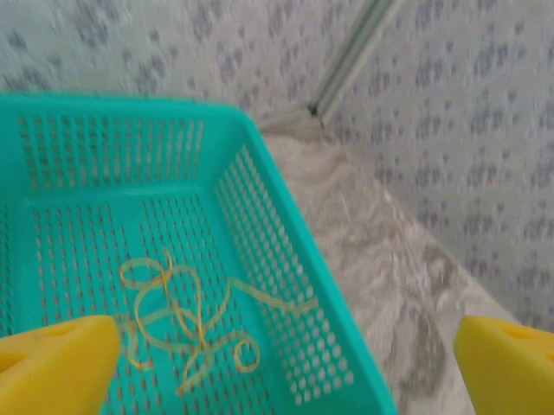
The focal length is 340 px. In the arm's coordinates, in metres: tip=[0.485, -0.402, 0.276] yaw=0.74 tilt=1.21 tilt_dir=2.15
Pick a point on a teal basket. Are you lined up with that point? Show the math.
Teal basket: pixel (110, 181)
Where the gripper would land if lowered vertically: below the picture
Offset right in the picture ≈ -0.115 m
Offset up in the picture ≈ 0.226 m
Picture right, in the arm's axes = (cos(yaw), sin(yaw)) = (cos(0.74), sin(0.74)) = (0.738, 0.674)
Picture up, in the arm's axes = (-sin(yaw), cos(yaw)) = (-0.674, 0.738)
Move = offset right * picture right + offset up * picture up = -0.115 * (0.738, 0.674) + 0.226 * (-0.674, 0.738) = (-0.237, 0.089) m
Goal = tip + move = (0.485, -0.402) + (-0.237, 0.089) = (0.248, -0.313) m
Distance to move = sqrt((-0.237)^2 + 0.089^2) = 0.253 m
Lined up (within 0.02 m)? 0.253 >= 0.02, so no
